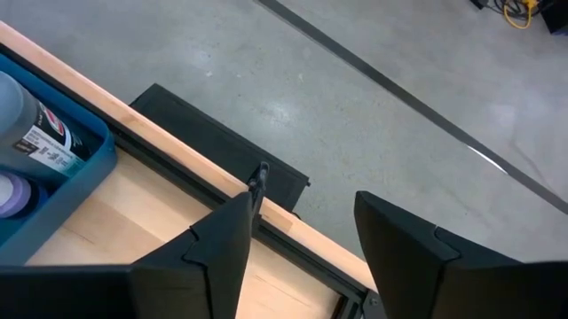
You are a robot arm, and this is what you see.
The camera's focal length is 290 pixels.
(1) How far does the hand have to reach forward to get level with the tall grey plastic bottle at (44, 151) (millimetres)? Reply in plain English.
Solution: The forward distance from the fingertips along the gripper's axis to the tall grey plastic bottle at (44, 151) is 92 millimetres.
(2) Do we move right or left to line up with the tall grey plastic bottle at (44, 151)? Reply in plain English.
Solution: To center on the tall grey plastic bottle at (44, 151), the arm must translate left.
